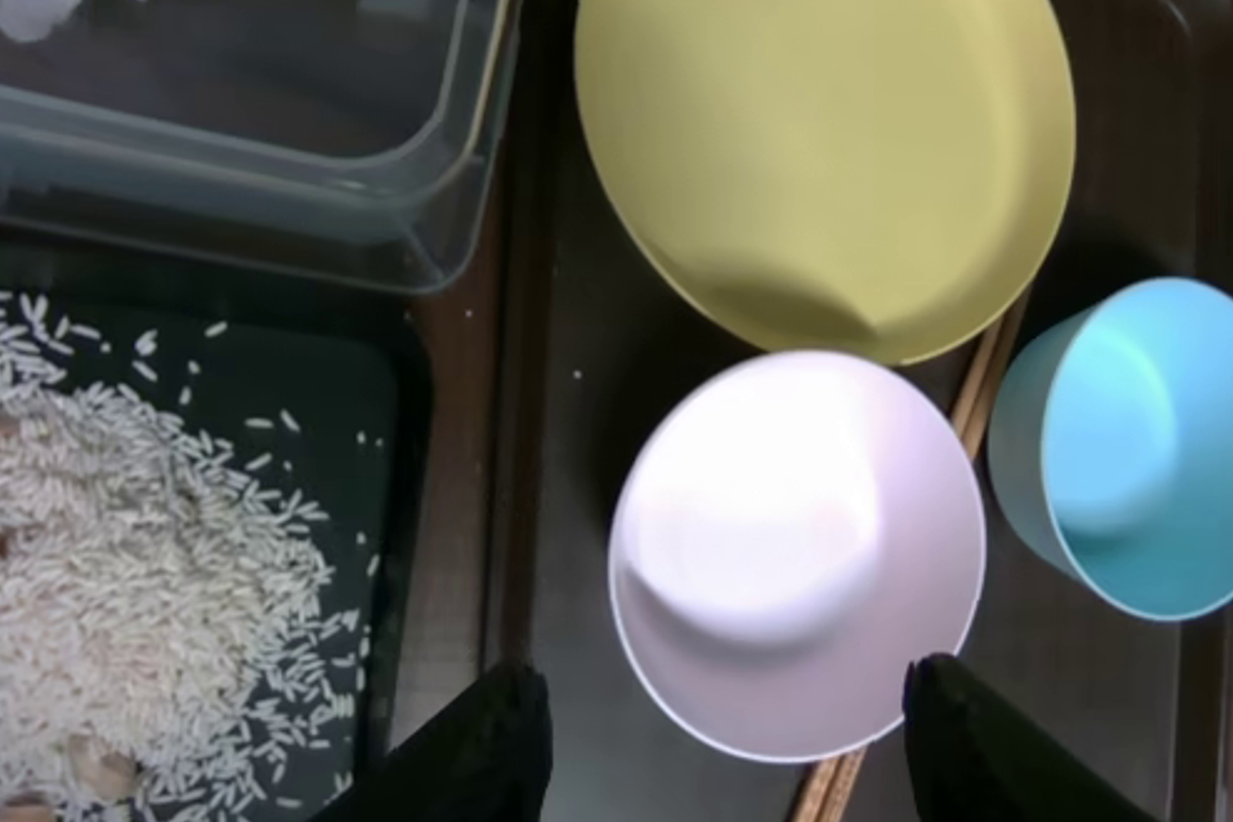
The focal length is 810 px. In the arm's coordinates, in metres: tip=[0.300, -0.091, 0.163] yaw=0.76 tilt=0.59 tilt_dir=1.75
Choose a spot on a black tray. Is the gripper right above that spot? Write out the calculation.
Black tray: at (320, 357)
Going straight down, the gripper lands at: (529, 532)
Offset right in the image: about -0.061 m
Offset up in the image: about 0.052 m
Image right, in the arm's axes = (cos(yaw), sin(yaw)) = (cos(0.76), sin(0.76)) = (0.725, 0.689)
Image up, in the arm's axes = (-sin(yaw), cos(yaw)) = (-0.689, 0.725)
Move = offset right * image right + offset up * image up = -0.061 * (0.725, 0.689) + 0.052 * (-0.689, 0.725) = (-0.080, -0.004) m
Target = tip + move = (0.300, -0.091) + (-0.080, -0.004) = (0.220, -0.095) m
Length of the move = sqrt((-0.080)^2 + (-0.004)^2) = 0.080 m
Lined up (within 0.02 m)? 0.080 >= 0.02, so no
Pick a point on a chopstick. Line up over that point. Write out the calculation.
Chopstick: at (828, 785)
Going straight down, the gripper lands at: (529, 532)
Offset right in the image: about 0.106 m
Offset up in the image: about -0.094 m
Image right, in the arm's axes = (cos(yaw), sin(yaw)) = (cos(0.76), sin(0.76)) = (0.725, 0.689)
Image up, in the arm's axes = (-sin(yaw), cos(yaw)) = (-0.689, 0.725)
Move = offset right * image right + offset up * image up = 0.106 * (0.725, 0.689) + (-0.094) * (-0.689, 0.725) = (0.142, 0.005) m
Target = tip + move = (0.300, -0.091) + (0.142, 0.005) = (0.442, -0.086) m
Length of the move = sqrt(0.142^2 + 0.005^2) = 0.142 m
Lined up already (within 0.02 m)? 0.142 >= 0.02, so no
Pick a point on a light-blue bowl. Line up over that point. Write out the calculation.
Light-blue bowl: at (1144, 419)
Going straight down, the gripper lands at: (529, 532)
Offset right in the image: about 0.244 m
Offset up in the image: about 0.039 m
Image right, in the arm's axes = (cos(yaw), sin(yaw)) = (cos(0.76), sin(0.76)) = (0.725, 0.689)
Image up, in the arm's axes = (-sin(yaw), cos(yaw)) = (-0.689, 0.725)
Move = offset right * image right + offset up * image up = 0.244 * (0.725, 0.689) + 0.039 * (-0.689, 0.725) = (0.150, 0.196) m
Target = tip + move = (0.300, -0.091) + (0.150, 0.196) = (0.450, 0.105) m
Length of the move = sqrt(0.150^2 + 0.196^2) = 0.247 m
Lined up already (within 0.02 m)? 0.247 >= 0.02, so no
